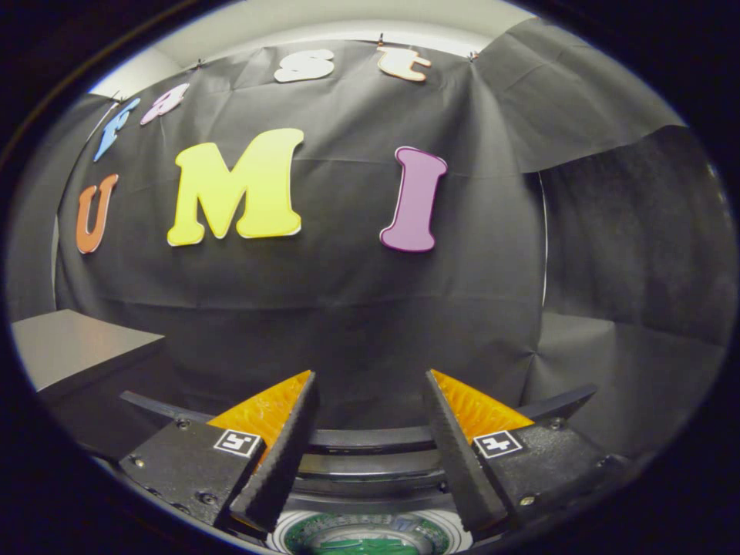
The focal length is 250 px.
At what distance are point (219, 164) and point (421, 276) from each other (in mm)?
530

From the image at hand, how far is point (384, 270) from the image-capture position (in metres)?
0.485

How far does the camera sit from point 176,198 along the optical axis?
0.411 metres

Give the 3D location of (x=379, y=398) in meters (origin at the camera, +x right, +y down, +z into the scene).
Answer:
(0.020, 0.310, 0.496)

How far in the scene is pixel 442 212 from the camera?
1.606 feet

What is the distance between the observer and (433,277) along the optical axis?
19.56 inches

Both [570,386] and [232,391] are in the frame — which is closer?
[570,386]

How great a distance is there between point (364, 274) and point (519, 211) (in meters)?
0.380

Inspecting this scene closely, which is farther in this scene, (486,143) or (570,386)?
(486,143)

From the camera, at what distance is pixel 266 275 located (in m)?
0.455

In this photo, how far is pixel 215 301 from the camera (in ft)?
1.457

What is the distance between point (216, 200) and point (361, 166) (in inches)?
12.36

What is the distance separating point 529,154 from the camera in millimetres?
420

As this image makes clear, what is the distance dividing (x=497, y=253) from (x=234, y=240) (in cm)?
54.6

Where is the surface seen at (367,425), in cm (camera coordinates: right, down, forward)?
(-0.9, 40.4, 49.3)

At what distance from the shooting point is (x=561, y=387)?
0.367 m

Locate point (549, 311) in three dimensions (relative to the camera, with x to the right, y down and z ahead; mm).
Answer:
(405, 86, 449)

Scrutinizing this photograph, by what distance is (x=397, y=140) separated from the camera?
1.508 ft

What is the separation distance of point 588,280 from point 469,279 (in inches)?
10.86

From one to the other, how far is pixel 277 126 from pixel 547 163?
0.621 metres
